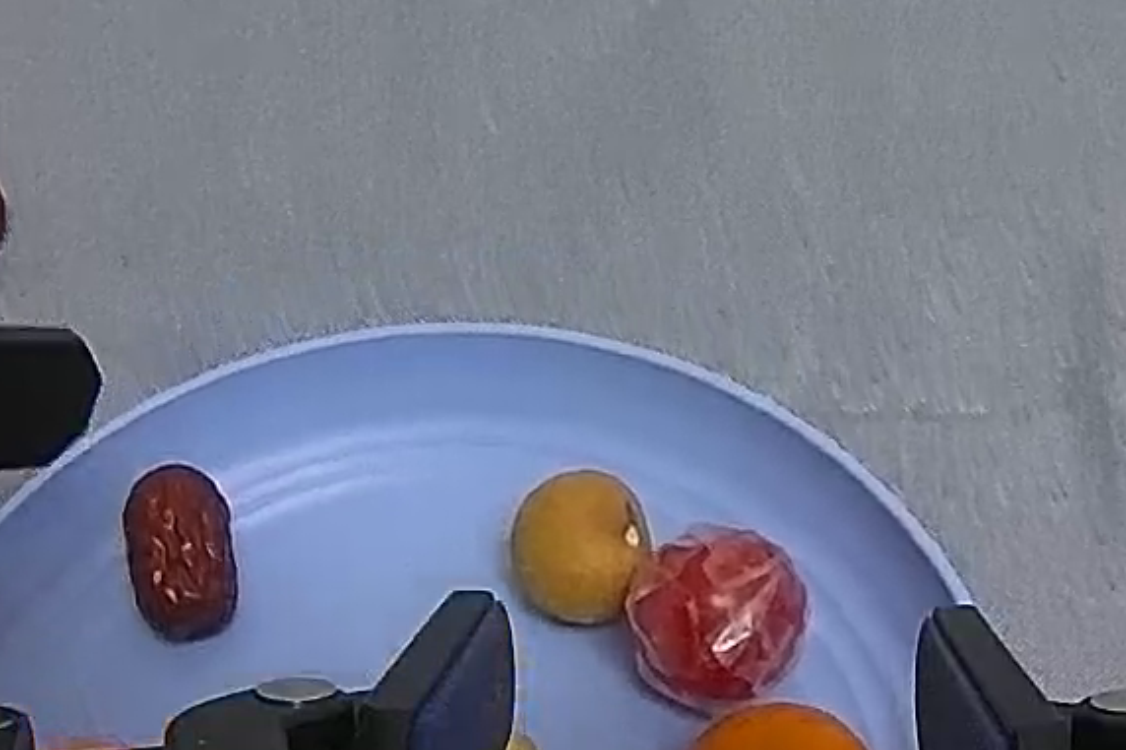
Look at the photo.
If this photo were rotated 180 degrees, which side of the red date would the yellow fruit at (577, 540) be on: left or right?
left
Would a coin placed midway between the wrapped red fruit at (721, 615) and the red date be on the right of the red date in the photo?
yes
